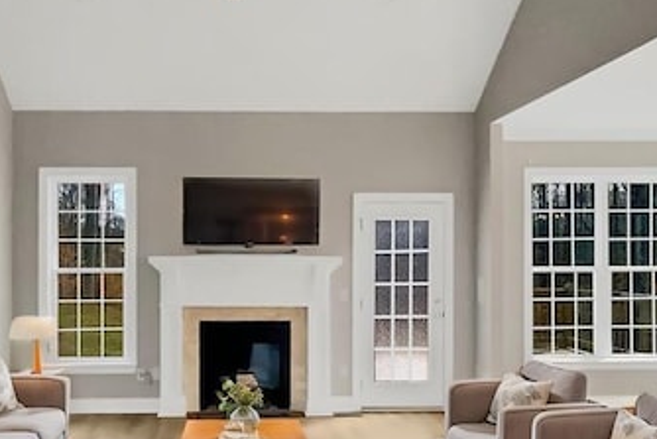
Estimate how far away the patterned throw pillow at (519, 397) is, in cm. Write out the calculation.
Opposite edges: (492, 399), (549, 399)
Actual size ≈ 32.1 cm
Apparent size = 549 - 492 = 57 px
Focal length ≈ 750 px
Depth = focal length × actual size / apparent size = 750 × 32.1 / 57 = 422.4 cm
